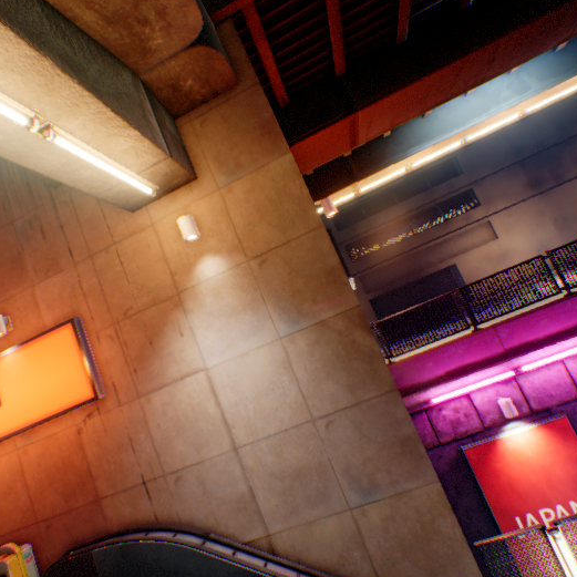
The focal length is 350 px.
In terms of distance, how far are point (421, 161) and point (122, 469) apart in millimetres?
15509

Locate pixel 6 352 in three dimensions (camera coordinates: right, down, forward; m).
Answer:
(-5.80, 1.31, 7.16)

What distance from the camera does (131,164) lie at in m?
5.52

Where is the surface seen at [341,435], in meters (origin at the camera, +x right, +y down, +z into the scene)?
(0.88, 2.46, 5.98)

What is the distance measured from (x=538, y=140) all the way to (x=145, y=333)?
33.8 metres

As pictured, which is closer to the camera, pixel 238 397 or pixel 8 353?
pixel 238 397

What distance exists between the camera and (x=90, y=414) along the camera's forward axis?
693 centimetres

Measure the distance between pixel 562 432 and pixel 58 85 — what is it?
12.1 m

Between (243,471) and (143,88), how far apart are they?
6.82 meters

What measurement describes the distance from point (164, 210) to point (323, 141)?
5764 millimetres

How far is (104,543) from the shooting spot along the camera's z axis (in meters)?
6.18

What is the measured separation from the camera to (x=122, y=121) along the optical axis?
460cm

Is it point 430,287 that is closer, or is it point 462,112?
point 462,112

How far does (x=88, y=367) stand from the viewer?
6771mm

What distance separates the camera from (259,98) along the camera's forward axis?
6592 millimetres

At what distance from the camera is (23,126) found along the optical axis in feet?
13.3

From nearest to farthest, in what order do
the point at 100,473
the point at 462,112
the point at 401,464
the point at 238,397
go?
the point at 401,464 → the point at 238,397 → the point at 100,473 → the point at 462,112

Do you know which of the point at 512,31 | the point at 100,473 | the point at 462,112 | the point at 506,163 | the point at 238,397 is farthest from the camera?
the point at 506,163

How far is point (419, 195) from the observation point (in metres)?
30.0

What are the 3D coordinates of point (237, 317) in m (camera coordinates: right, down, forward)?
(-0.94, 0.52, 6.45)

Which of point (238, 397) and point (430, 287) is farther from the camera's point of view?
point (430, 287)

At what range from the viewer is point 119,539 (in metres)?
6.13

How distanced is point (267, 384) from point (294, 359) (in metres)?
0.66
